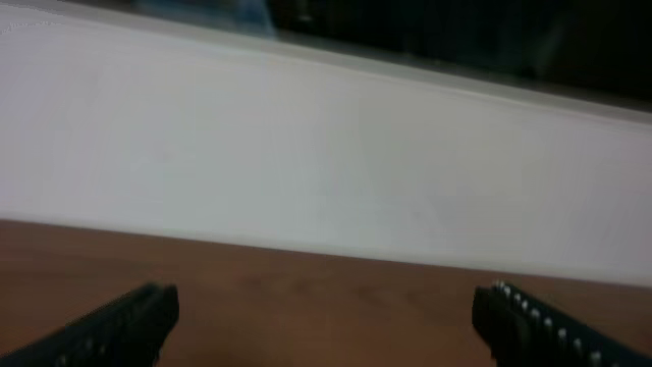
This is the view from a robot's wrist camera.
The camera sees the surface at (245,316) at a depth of 49.7 centimeters.
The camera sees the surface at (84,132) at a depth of 53.2 centimeters.
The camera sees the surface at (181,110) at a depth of 52.9 centimeters.
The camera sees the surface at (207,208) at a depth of 59.9 centimeters.
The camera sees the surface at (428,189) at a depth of 61.4 centimeters.
